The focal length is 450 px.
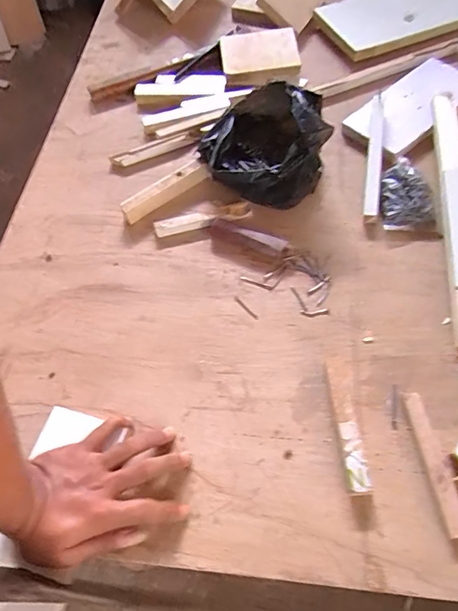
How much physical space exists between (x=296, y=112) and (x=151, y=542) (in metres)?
0.504

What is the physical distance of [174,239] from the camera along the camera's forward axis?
601 mm

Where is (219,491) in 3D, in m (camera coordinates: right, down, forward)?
(-0.010, 0.189, 0.452)

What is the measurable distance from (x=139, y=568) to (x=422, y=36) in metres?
1.207

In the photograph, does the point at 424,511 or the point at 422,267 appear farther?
the point at 422,267

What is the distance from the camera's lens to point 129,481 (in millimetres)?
428

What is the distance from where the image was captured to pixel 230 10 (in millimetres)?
792

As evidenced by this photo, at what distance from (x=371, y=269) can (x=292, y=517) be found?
302 mm

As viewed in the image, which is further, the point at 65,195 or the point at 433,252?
the point at 65,195

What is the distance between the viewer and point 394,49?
2.266ft

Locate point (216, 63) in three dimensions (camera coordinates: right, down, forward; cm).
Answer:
(-2.1, -39.5, 72.8)

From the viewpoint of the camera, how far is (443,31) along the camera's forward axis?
72.2cm

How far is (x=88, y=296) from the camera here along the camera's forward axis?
0.576 meters

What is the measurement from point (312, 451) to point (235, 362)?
127 mm

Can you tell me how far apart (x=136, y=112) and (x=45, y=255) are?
283 mm

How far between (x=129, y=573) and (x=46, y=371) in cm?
74.4

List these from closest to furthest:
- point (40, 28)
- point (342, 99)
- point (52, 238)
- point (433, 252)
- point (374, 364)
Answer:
point (374, 364), point (433, 252), point (52, 238), point (342, 99), point (40, 28)

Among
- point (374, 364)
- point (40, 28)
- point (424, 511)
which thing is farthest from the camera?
point (40, 28)

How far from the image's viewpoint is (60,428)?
480 mm

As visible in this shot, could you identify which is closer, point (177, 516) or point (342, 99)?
point (177, 516)

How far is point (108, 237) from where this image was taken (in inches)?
24.28

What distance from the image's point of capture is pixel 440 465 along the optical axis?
436mm

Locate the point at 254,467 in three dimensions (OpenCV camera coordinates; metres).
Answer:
(0.026, 0.167, 0.461)
